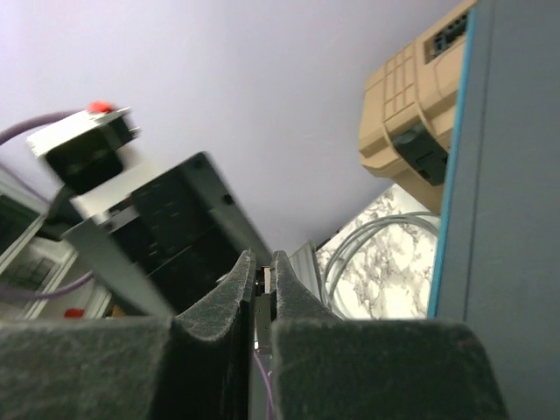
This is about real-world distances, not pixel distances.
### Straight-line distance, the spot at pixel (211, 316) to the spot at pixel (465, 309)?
13.0 centimeters

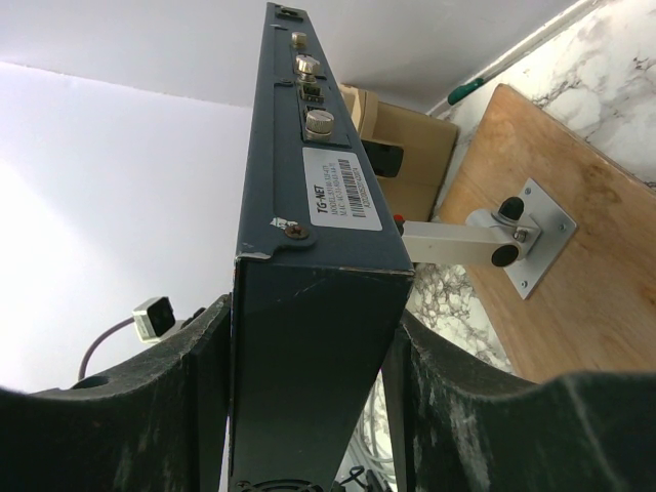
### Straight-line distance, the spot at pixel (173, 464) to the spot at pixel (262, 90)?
15.2 centimeters

